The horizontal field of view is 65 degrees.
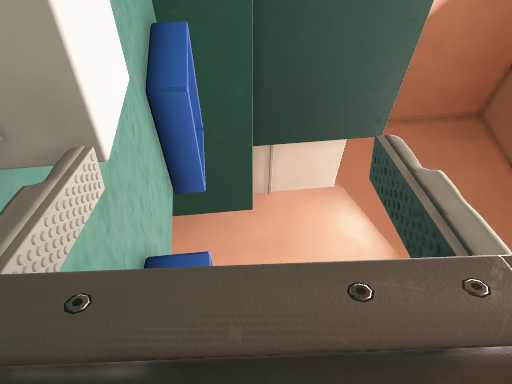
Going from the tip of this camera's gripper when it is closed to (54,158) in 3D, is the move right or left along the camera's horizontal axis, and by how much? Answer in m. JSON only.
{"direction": "left", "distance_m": 0.081}

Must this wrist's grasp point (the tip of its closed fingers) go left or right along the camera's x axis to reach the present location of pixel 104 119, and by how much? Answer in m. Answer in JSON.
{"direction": "left", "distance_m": 0.060}

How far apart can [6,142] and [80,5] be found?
0.214 ft

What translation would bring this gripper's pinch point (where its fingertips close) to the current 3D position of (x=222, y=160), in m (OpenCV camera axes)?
(-0.105, -0.094, 1.176)

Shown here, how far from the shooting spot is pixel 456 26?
2.06 meters

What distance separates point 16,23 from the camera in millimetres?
137

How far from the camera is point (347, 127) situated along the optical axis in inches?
51.79

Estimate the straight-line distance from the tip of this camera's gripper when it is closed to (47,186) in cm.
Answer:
6.9

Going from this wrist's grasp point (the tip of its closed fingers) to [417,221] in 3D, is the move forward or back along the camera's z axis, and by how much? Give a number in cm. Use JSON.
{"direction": "back", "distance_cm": 4.3}

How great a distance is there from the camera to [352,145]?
2480 mm

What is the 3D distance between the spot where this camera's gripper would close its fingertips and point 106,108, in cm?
7.0

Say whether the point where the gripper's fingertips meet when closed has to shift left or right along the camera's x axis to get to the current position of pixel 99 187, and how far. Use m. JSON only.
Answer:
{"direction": "left", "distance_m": 0.055}

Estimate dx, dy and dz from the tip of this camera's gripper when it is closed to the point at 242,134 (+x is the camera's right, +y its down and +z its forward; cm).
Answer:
(-3.4, -16.8, 108.3)

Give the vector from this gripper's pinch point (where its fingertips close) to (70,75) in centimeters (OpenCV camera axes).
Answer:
(-6.3, -3.2, -1.1)

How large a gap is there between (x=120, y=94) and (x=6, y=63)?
70mm

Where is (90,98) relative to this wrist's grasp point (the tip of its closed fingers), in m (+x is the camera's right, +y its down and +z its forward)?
(-0.060, -0.026, 0.000)

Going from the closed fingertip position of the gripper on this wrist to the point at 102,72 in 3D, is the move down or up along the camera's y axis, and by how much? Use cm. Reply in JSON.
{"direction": "up", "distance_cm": 4.3}

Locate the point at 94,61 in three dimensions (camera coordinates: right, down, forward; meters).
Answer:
(-0.070, -0.057, 0.173)

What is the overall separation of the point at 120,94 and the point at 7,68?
0.07 metres

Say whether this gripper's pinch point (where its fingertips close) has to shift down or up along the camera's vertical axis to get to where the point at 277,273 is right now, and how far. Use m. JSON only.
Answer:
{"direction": "down", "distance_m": 0.028}
